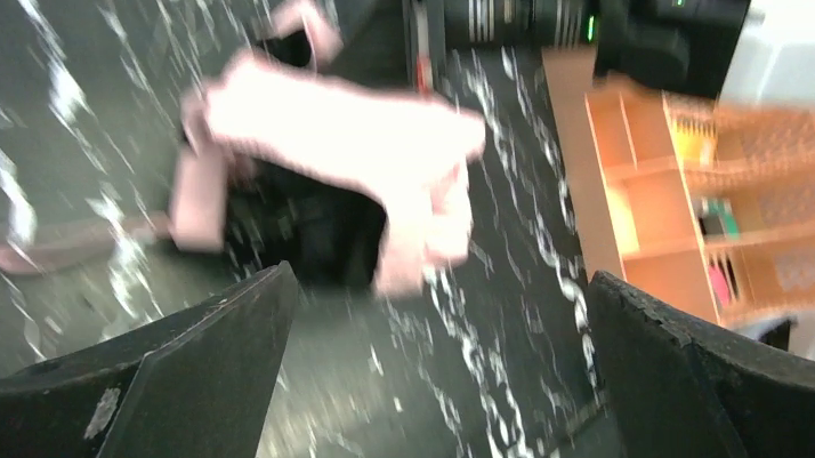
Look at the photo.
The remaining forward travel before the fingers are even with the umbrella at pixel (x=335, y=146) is 8.8 centimeters.
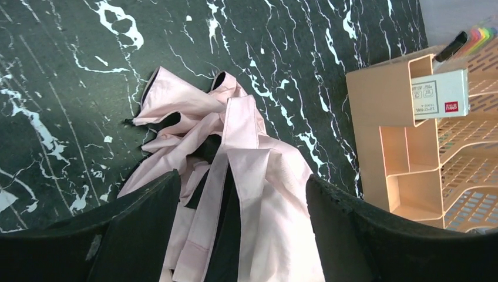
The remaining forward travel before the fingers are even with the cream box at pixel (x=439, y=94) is 16.2 centimeters.
